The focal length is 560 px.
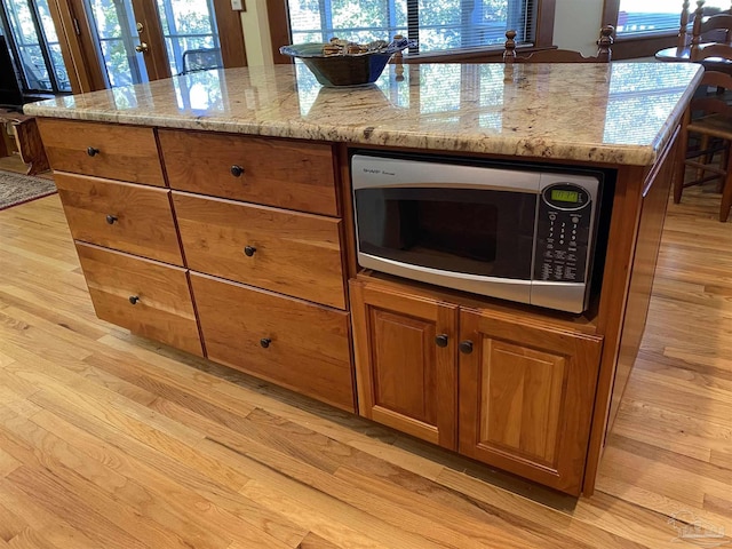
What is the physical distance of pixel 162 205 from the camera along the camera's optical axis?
166cm

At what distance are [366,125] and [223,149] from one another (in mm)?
438

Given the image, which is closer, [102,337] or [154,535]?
[154,535]

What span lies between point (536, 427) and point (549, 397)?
0.10m

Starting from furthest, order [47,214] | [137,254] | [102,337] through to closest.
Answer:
[47,214] > [102,337] > [137,254]

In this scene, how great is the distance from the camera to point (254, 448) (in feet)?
5.35

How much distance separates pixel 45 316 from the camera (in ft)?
7.97

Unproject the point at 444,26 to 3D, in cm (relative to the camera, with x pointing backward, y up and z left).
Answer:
(-362, 161, -51)

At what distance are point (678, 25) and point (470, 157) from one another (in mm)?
4051

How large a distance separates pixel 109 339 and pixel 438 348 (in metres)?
1.53

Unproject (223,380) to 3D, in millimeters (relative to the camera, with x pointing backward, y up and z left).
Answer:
(-1943, -369, 496)

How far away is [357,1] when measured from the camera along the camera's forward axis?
3.46m

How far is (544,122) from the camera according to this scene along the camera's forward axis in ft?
3.56

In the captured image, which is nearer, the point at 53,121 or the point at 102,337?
the point at 53,121

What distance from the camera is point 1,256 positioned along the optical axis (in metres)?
3.09

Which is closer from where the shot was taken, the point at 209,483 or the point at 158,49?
the point at 209,483

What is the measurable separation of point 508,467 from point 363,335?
0.48m

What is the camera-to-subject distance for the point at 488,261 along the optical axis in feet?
3.82

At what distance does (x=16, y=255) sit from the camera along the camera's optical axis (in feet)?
10.1

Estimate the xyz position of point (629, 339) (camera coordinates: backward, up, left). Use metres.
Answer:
(-1.41, -0.16, -0.67)

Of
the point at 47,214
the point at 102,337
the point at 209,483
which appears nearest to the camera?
the point at 209,483

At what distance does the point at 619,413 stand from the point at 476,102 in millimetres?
1005

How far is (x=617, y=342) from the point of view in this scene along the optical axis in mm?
1101
